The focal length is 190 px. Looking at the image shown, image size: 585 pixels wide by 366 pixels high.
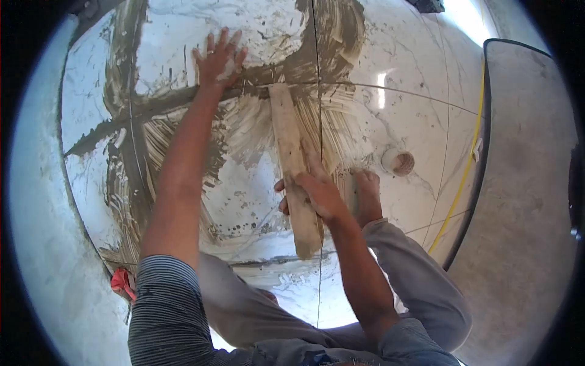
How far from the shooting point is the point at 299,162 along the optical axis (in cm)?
32.5

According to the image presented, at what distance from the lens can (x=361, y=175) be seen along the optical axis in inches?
18.58

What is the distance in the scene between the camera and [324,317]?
772mm

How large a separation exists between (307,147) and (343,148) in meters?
0.170

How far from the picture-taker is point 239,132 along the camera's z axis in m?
0.407

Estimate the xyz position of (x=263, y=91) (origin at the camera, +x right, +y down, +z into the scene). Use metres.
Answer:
(-0.079, -0.227, 0.382)

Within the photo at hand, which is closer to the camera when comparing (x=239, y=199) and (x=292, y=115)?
(x=292, y=115)

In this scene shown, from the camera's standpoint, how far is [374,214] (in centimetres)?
49.5

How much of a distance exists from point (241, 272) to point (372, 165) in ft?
1.797

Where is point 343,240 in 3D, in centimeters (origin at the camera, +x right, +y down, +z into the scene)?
(7.7, 8.4, 30.4)

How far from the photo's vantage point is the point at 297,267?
23.70 inches

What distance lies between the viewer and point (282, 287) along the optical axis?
0.630m

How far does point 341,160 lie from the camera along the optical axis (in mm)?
474

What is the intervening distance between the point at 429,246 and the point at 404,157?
54.7cm

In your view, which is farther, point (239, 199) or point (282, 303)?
point (282, 303)

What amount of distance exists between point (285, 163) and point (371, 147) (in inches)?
10.93

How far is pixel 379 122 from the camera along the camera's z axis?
44.9 cm

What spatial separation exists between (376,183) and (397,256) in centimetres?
20.8

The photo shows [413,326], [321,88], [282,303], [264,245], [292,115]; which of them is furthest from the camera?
[282,303]

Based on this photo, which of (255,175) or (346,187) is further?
(346,187)

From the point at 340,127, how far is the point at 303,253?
31.1 cm

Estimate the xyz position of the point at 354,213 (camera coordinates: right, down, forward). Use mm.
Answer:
(168, 66, 531)

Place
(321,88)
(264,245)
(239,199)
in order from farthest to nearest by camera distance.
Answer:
(264,245) → (239,199) → (321,88)
